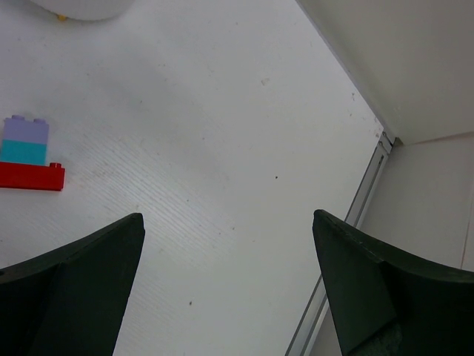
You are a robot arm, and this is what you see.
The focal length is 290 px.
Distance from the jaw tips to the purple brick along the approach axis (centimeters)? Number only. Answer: 11.3
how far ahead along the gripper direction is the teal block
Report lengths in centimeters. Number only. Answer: 9.7
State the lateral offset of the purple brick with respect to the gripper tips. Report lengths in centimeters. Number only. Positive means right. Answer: -18.3
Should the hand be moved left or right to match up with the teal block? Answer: left
